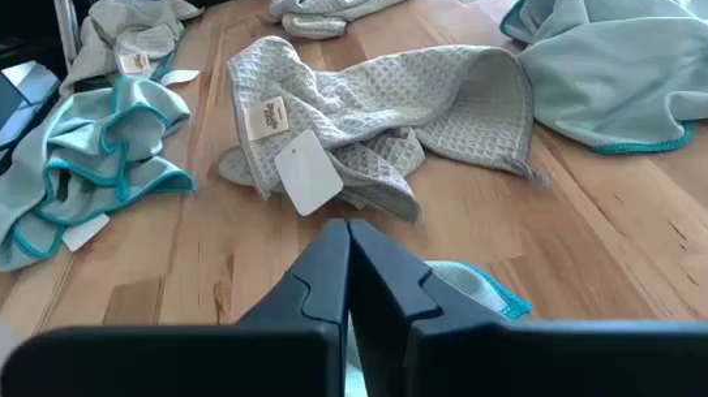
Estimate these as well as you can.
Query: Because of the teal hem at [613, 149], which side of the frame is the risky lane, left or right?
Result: right
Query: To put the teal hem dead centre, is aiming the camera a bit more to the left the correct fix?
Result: no
